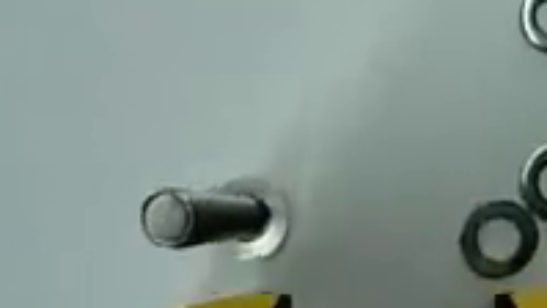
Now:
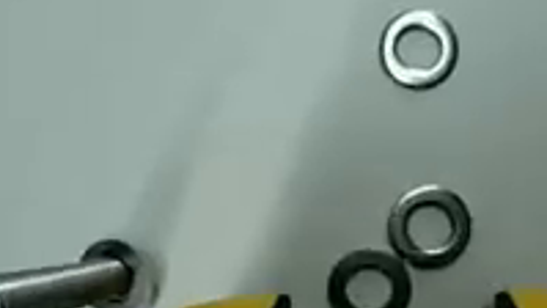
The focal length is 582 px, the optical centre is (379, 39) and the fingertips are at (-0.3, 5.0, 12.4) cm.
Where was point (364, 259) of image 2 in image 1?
[497, 208]
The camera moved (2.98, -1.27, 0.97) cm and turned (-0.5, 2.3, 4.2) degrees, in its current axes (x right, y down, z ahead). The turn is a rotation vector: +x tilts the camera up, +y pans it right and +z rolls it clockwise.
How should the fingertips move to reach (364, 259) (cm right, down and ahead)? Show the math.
Match in image 1: (497, 208)
Lens distortion: significant, but it mostly cancels in the depth
Without the rotation = (497, 208) rotated by (0.5, -2.3, -4.2) degrees = (484, 193)
Parallax in x = 484 - 364 = 120 px
Pixels from centre = 484 - 379 = 105 px
Depth = (focal length × move right - pixels from centre × move ahead) / parallax = (582 × 2.98 - 105 × 0.97) / 120 = (1734.36 - 101.85) / 120 = 1632.51 / 120 = 13.6 cm
Right of the camera ≈ -0.4 cm
Down from the camera ≈ 5.4 cm
Offset = (right, down, depth) - fingertips = (-0.4, 5.4, 13.6) - (-0.3, 5.0, 12.4) = (-0.1, 0.4, 1.2) cm
Between the fingers? maybe
